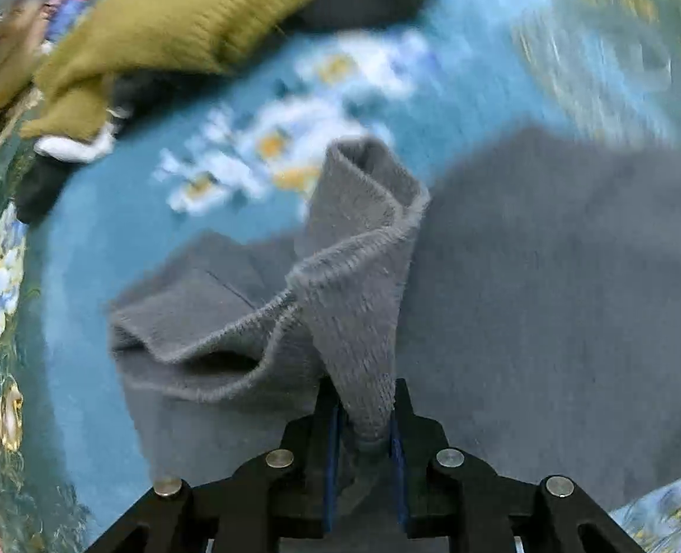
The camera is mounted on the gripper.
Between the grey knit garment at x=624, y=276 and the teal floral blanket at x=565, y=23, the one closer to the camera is the grey knit garment.
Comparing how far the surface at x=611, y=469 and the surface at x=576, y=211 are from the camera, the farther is the surface at x=576, y=211.
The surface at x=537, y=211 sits 0.137 m from the camera.
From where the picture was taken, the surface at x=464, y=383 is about 0.128 m away.
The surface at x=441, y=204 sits 0.152 m from the camera.
